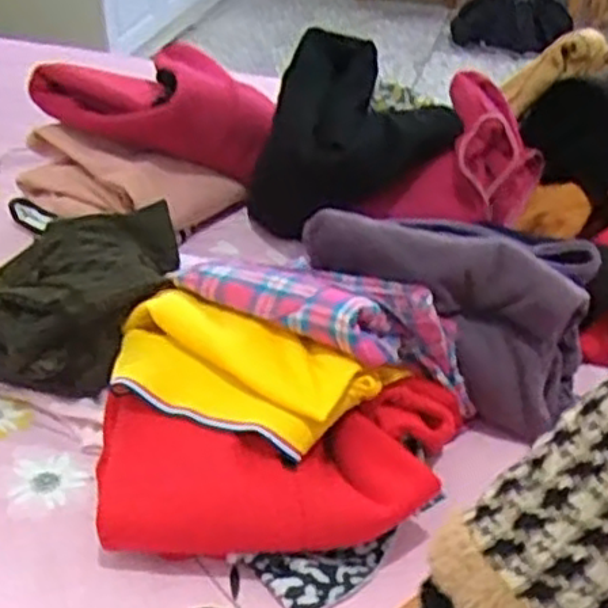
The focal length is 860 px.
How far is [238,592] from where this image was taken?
0.535 metres

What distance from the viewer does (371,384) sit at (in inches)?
22.74

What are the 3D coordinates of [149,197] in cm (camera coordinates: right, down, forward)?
(-14.6, -10.1, 81.7)

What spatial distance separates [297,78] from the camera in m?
0.788

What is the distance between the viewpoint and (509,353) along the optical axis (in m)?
0.633

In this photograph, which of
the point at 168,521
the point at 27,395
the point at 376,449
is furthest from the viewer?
the point at 27,395

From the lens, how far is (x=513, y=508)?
1.088 feet

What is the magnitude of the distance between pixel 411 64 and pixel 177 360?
2.133 meters

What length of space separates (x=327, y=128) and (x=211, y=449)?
1.111 feet

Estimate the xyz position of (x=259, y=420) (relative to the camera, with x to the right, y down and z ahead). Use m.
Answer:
(-0.029, 0.077, 0.563)

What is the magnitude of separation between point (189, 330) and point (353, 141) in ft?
0.898

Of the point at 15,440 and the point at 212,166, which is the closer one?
the point at 15,440

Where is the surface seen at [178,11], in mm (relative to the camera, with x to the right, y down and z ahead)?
(-339, -788, 2338)

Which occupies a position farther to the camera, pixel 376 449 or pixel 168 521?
pixel 376 449

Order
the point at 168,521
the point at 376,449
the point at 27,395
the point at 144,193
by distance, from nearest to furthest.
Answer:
the point at 168,521 < the point at 376,449 < the point at 27,395 < the point at 144,193

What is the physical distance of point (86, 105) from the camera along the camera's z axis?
33.47 inches

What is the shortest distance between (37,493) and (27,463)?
3.0 centimetres

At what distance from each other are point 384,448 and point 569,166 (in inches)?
17.06

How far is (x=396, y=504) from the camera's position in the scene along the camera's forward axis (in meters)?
0.542

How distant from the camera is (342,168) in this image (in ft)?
2.484

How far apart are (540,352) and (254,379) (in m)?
0.215

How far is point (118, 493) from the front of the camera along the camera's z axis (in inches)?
21.12

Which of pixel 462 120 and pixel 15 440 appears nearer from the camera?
pixel 15 440
